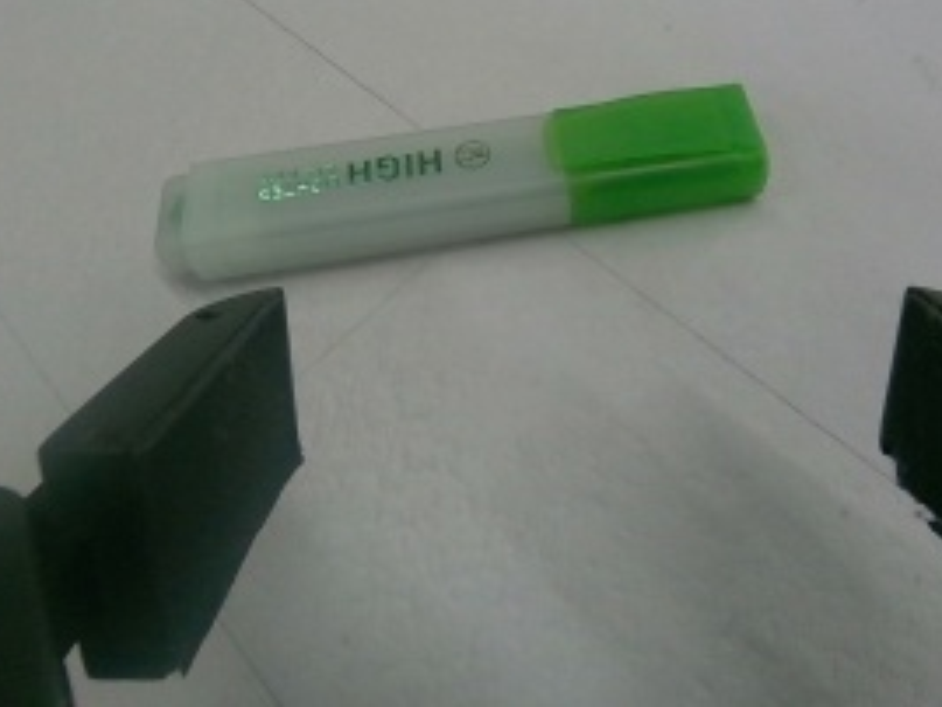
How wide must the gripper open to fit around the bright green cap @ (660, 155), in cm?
2.5 centimetres
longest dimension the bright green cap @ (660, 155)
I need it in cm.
4.0 centimetres
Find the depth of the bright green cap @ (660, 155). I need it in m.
0.149 metres
